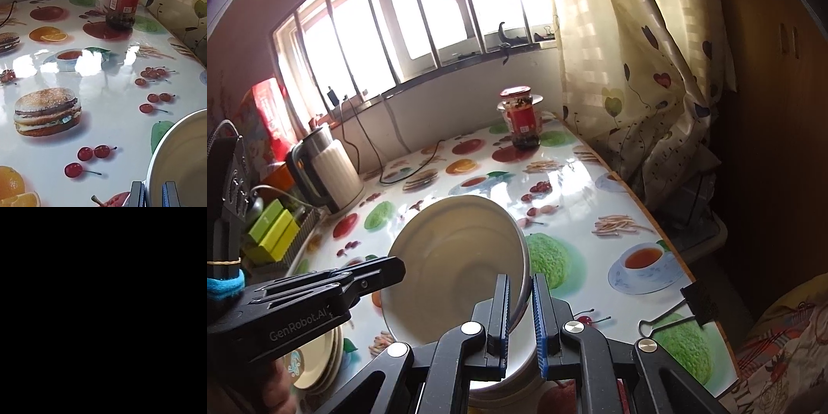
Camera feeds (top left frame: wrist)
The tabletop at pixel (11, 104) or pixel (60, 182), farther from camera? Use a full sentence.
Comparing the tabletop at pixel (11, 104) with pixel (60, 182), the object at greater depth is the tabletop at pixel (11, 104).
How much distance separates the camera from pixel (147, 108)? Tell me briefly.
Pixel (147, 108) sits 12.8 inches from the camera.
How far is pixel (13, 115) from where the picture was taken? Tell me briefly.
The camera is separated from pixel (13, 115) by 11.7 inches.
Which sits in front relative to the camera, pixel (196, 76) or pixel (158, 0)? Use a full sentence.
Of pixel (196, 76) and pixel (158, 0), the one in front from the camera's view is pixel (196, 76).
Find out if pixel (59, 87) is farther than 30 inches from the camera
no
the depth at pixel (107, 186)? Tell me briefly.
Along the camera's viewing axis, pixel (107, 186) is 9.4 inches out.
